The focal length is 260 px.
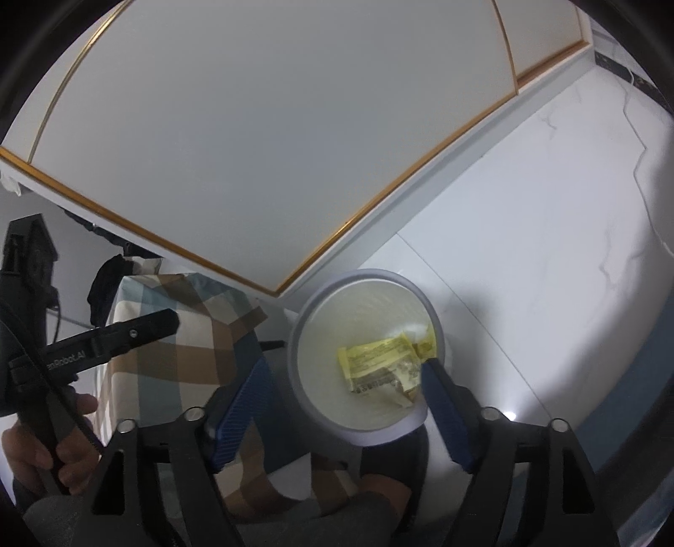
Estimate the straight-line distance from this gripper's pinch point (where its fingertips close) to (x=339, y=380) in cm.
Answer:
27.2

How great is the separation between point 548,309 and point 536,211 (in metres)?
0.207

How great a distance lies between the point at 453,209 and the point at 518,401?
0.410 metres

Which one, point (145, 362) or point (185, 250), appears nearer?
point (145, 362)

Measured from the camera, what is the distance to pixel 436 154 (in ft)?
1.476

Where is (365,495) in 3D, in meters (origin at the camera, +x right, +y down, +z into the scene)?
(0.032, 0.303, 0.297)

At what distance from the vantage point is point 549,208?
38.9 cm

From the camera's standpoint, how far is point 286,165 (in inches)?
13.67

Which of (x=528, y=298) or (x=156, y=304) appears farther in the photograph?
(x=528, y=298)

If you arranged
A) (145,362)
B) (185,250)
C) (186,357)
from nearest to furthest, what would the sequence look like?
(145,362)
(186,357)
(185,250)

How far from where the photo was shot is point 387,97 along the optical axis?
322mm

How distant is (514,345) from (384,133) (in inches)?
16.72

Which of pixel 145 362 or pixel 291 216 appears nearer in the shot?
pixel 145 362

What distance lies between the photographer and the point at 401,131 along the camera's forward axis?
38.3 cm

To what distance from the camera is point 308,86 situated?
0.265 metres

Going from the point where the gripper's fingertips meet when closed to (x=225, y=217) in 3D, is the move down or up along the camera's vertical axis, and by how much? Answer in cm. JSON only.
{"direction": "up", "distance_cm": 15.1}

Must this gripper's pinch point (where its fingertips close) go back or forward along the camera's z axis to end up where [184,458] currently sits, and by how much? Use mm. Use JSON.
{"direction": "back", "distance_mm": 80}

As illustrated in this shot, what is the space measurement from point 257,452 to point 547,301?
0.507 metres

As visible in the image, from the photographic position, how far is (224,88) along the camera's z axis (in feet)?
0.715

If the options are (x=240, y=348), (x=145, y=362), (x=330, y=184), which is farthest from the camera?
(x=240, y=348)

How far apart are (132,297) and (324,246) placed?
36.5cm

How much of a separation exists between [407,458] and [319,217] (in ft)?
1.469

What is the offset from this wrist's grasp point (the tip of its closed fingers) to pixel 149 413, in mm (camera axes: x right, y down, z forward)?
(-236, 111, 94)

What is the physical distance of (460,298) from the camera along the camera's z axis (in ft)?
1.496

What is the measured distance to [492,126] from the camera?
1.454 ft

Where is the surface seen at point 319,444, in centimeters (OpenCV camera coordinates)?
(-5.2, 33.2, 49.6)

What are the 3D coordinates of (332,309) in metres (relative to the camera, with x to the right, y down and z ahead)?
(-0.015, 0.024, 0.345)
